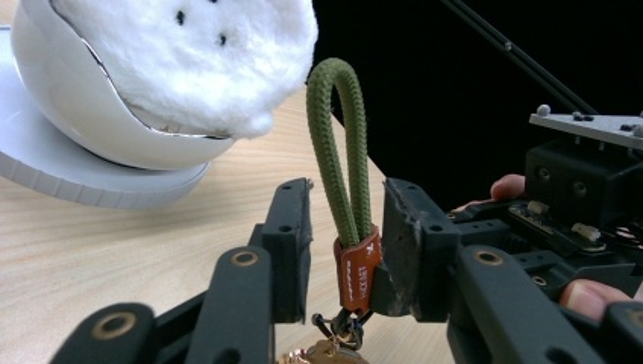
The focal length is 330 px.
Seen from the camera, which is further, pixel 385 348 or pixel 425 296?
pixel 385 348

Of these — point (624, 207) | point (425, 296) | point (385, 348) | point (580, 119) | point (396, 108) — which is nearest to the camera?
point (425, 296)

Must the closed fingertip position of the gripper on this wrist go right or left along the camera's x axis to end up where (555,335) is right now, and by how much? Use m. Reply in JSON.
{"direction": "right", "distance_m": 0.024}

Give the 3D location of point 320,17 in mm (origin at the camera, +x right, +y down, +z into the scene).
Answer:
(3, -648, 1295)

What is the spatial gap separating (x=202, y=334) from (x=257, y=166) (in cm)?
29.8

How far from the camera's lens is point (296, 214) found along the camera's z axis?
0.278 ft

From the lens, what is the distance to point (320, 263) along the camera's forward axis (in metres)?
0.30

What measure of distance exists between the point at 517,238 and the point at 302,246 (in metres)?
0.14

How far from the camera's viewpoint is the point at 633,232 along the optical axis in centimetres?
15.9

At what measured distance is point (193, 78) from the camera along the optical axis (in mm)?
186

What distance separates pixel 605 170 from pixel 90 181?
0.880 feet

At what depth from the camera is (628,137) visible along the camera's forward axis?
14.9 cm

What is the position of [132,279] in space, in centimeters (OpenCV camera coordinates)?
(-10.5, 5.5, 18.2)

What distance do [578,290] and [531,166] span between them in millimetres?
78

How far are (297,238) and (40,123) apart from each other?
0.666 ft

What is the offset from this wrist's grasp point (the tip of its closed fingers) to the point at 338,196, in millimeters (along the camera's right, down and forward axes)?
(-3, -1, 16)

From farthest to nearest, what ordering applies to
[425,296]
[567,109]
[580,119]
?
[567,109]
[580,119]
[425,296]

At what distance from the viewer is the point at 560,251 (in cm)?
15.4

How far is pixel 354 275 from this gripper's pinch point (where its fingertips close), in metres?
0.04

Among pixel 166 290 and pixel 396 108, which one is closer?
pixel 166 290

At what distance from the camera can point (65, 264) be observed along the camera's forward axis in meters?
0.17

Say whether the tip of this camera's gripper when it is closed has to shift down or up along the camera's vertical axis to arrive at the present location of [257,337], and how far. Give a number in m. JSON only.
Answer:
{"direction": "down", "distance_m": 0.018}

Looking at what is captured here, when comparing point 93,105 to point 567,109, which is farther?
point 567,109

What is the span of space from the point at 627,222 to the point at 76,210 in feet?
0.95

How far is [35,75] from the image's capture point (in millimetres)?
158

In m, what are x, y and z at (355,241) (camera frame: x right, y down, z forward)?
(0.014, 0.024, 0.132)

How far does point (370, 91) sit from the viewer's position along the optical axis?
4.060ft
